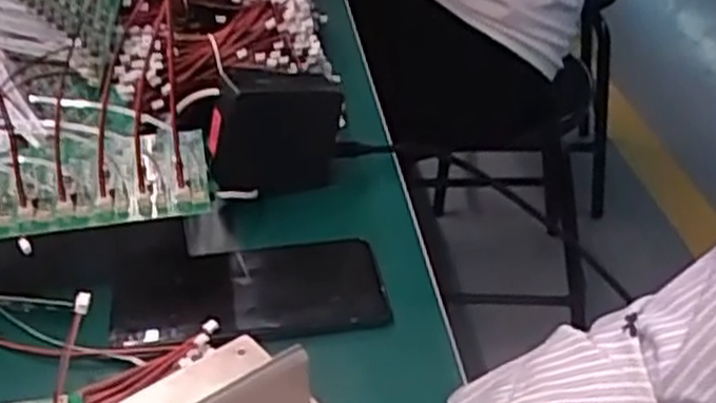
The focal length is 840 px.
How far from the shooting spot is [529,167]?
1.484 metres

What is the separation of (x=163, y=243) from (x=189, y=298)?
3.8 centimetres

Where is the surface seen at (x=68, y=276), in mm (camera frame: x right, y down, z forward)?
(-168, 44, 471)

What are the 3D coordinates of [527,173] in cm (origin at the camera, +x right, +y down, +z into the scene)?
(29.0, -4.8, 148.8)

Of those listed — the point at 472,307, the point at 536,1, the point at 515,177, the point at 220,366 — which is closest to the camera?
the point at 220,366

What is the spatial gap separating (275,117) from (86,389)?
204mm

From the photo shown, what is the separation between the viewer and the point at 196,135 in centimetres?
51.3

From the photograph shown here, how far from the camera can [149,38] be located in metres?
0.582

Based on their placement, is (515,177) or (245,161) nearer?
(245,161)

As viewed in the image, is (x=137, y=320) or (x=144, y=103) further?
(x=144, y=103)

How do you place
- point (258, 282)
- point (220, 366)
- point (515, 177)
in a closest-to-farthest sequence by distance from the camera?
point (220, 366) → point (258, 282) → point (515, 177)

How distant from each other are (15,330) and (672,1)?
242.9 centimetres

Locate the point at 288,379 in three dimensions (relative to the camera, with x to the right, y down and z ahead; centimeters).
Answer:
(-3.1, 7.8, 36.5)

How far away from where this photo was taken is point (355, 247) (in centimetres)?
50.7

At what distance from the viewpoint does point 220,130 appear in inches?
20.80

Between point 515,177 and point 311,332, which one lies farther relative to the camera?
point 515,177

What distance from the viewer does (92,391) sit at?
0.418 meters

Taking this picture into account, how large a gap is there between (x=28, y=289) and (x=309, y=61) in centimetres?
26.4

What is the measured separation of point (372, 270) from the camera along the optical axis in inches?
19.15

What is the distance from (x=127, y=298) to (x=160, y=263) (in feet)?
0.096

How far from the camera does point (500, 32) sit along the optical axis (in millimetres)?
1052

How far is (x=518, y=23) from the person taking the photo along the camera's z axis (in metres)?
1.049

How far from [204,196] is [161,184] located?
0.090 feet
